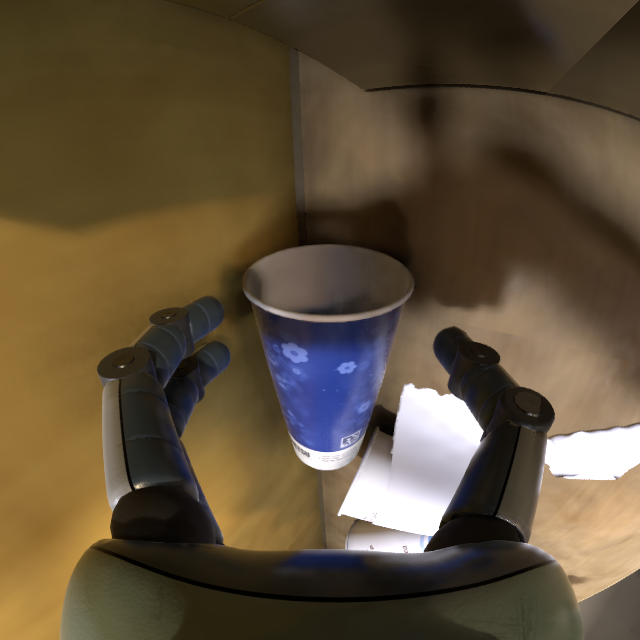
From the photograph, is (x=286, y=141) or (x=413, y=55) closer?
(x=413, y=55)

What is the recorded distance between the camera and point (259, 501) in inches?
8.67

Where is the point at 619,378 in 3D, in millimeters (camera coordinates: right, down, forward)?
(193, 38, 111)

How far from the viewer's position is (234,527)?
0.194m

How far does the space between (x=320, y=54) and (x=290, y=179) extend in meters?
0.099

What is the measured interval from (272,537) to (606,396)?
338mm

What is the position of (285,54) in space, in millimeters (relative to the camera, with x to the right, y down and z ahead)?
(-24, -181, 136)

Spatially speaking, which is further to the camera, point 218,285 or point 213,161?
point 218,285

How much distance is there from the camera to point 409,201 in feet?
0.502

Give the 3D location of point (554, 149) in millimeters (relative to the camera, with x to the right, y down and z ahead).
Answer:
(122, -88, 95)

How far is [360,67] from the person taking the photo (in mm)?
94

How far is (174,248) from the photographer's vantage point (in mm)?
119

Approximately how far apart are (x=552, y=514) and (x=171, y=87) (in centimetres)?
42.0

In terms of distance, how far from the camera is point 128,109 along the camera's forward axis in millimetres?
77

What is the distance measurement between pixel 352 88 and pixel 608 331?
0.215 m

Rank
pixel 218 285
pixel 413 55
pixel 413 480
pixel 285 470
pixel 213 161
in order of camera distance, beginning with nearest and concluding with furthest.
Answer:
pixel 413 55, pixel 213 161, pixel 218 285, pixel 413 480, pixel 285 470

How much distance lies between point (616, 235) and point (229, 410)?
25.4 cm

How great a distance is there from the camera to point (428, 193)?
0.476ft

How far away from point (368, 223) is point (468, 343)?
0.329 feet

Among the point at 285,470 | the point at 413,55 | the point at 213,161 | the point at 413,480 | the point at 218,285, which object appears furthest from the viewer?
the point at 285,470

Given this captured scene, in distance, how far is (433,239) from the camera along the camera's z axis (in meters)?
0.155

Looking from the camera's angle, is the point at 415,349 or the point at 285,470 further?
the point at 285,470

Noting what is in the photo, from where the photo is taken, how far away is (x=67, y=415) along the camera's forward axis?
0.082 metres
